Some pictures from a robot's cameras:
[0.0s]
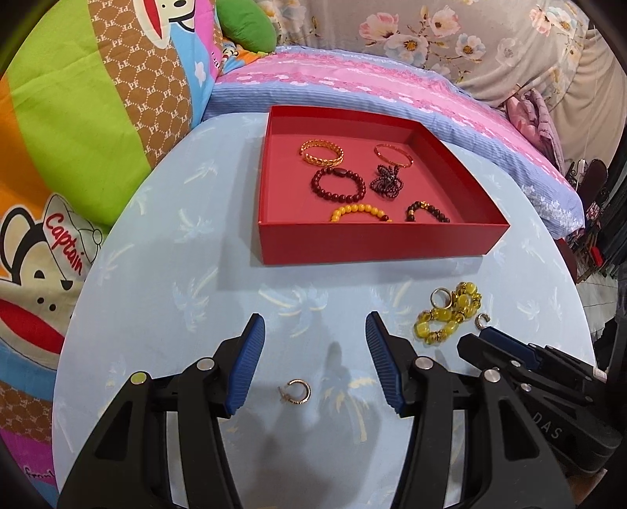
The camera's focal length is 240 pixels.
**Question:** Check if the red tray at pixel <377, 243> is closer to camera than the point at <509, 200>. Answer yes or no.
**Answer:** Yes.

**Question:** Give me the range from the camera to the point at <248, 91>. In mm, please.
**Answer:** It's roughly 397 millimeters from the lens.

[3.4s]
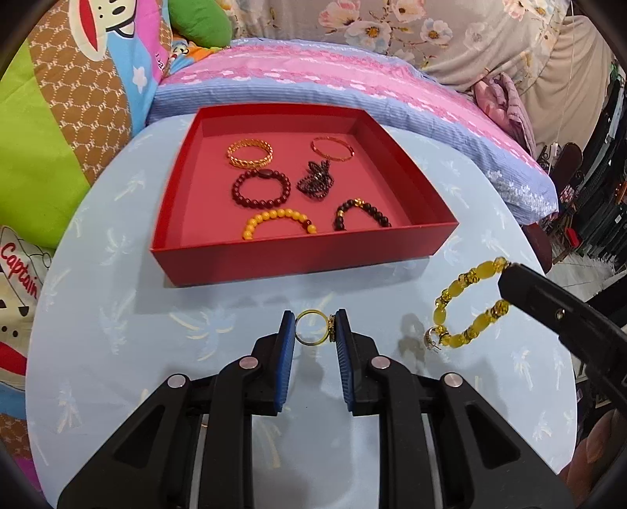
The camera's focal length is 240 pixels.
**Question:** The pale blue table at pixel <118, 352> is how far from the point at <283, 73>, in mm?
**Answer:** Roughly 580 millimeters.

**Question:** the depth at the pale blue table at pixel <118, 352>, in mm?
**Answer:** Somewhere near 126 millimeters.

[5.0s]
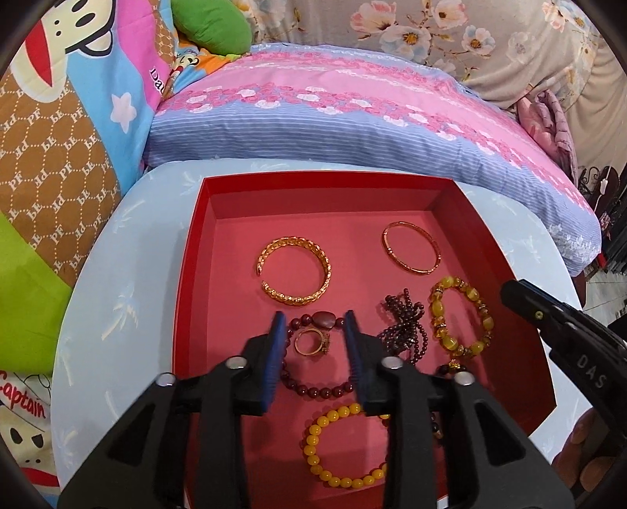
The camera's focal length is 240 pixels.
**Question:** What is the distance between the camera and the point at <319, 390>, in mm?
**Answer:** The depth is 135 millimeters.

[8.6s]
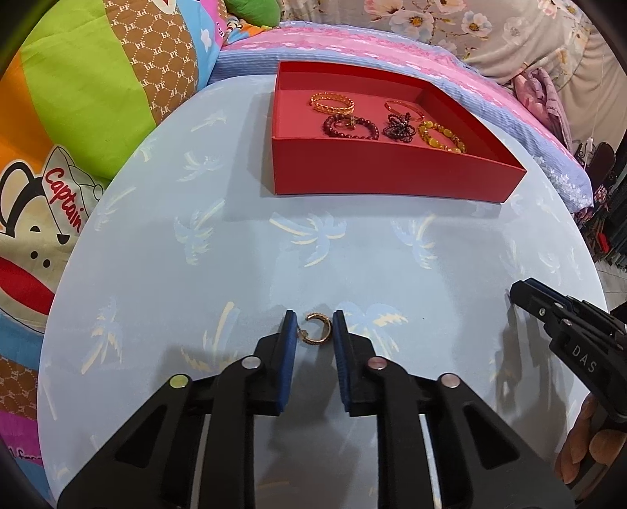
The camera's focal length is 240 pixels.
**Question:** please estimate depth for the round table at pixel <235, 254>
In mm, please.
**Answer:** Looks like 145 millimeters.

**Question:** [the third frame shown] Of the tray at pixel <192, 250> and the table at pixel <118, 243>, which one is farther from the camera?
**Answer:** The table, by depth.

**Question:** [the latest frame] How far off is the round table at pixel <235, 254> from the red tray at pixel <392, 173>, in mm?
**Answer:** Roughly 122 millimeters in a straight line.

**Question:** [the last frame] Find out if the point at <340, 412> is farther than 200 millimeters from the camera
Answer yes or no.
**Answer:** No.

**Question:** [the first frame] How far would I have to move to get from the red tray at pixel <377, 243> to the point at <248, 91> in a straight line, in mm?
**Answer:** My estimate is 430 millimeters.

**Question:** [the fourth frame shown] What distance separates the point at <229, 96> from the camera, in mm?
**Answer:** Depth: 283 millimeters.

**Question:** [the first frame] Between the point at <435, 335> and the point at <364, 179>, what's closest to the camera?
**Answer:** The point at <435, 335> sits closer.

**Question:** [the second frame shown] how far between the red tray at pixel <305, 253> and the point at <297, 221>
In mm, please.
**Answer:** I'd say 64 millimeters.

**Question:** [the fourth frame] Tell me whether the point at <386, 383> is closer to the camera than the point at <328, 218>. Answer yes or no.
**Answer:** Yes.

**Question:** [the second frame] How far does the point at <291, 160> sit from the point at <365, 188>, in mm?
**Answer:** Roughly 95 millimeters in a straight line.

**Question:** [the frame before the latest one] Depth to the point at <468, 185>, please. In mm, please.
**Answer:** About 298 millimeters from the camera.

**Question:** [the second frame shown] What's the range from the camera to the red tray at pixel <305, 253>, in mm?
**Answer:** I'd estimate 164 millimeters.

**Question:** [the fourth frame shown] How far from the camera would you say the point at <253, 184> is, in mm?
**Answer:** About 179 millimeters from the camera.

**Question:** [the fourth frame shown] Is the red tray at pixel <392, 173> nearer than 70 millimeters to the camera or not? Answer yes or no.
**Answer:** No.

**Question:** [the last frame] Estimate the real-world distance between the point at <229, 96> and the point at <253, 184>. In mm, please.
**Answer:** 220 millimeters or so.

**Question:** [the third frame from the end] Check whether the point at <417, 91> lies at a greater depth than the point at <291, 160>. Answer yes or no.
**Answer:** Yes.

